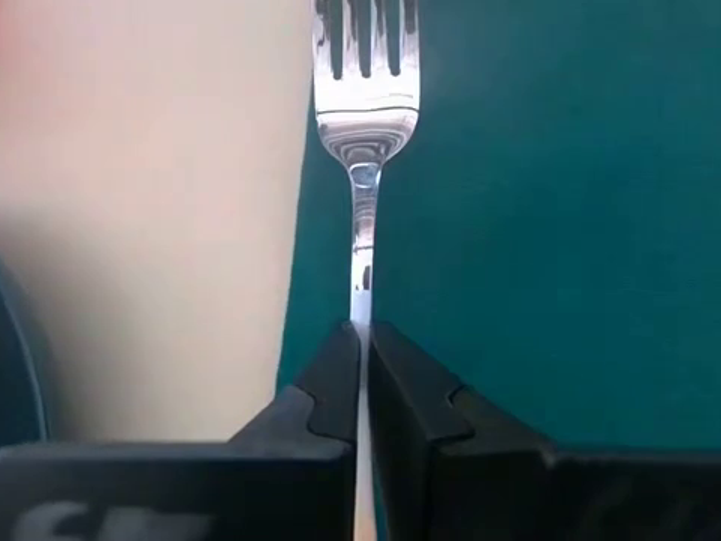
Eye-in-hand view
the surface at (292,63) distance from lens (inches): 6
the surface at (260,217) distance from lens (inches): 6
the surface at (226,155) distance from lens (inches): 6
